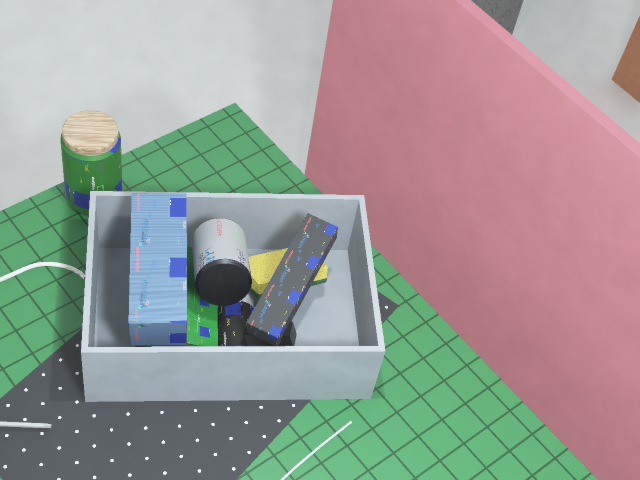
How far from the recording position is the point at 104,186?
1622mm

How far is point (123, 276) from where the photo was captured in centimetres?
160.5

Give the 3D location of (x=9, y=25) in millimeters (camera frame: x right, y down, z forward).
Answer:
(-892, -616, 3245)

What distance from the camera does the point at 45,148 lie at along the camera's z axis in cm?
297.5

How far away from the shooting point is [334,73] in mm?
1942

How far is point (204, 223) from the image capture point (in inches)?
60.25

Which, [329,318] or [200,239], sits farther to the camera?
[329,318]

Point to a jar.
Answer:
[90, 157]

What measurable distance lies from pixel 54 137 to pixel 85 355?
171.5cm

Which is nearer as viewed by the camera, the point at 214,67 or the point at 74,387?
the point at 74,387

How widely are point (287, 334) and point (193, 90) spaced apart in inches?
71.49

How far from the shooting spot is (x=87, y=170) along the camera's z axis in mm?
1586

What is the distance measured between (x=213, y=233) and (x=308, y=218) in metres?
0.128

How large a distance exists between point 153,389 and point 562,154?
25.34 inches

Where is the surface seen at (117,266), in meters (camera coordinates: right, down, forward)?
(-0.289, 0.038, 1.614)

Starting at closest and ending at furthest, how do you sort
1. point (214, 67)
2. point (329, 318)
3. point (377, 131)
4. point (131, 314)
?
point (131, 314) < point (329, 318) < point (377, 131) < point (214, 67)

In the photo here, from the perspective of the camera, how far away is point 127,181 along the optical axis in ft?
5.638

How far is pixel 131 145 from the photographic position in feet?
9.899
